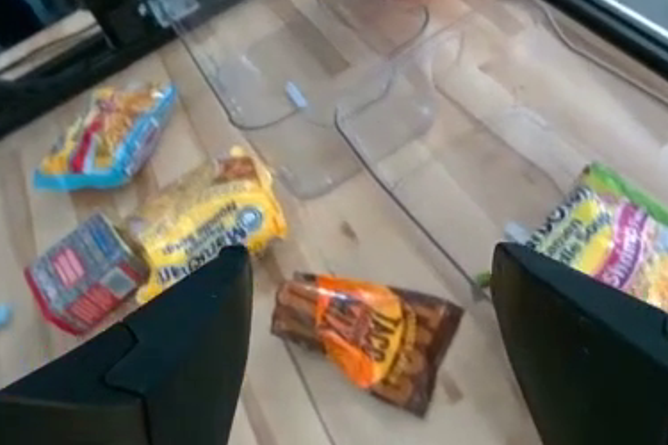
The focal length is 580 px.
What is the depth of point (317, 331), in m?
0.39
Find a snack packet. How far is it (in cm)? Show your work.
Location: (105, 146)
Edge pixels: (71, 189), (152, 83)
Apparent span = sqrt((152 - 71)^2 + (189 - 83)^2) = 133 px
True span: about 13.0 cm
Depth = focal length * true span / apparent span = 580 * 13.0 / 133 = 56.7 cm
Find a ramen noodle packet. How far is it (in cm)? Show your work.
Location: (378, 326)
Edge pixels: (277, 302), (441, 361)
Apparent span = sqrt((441 - 277)^2 + (361 - 302)^2) = 174 px
True span: about 11.6 cm
Depth = focal length * true span / apparent span = 580 * 11.6 / 174 = 38.7 cm
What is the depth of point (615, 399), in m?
0.08
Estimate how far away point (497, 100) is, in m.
0.49
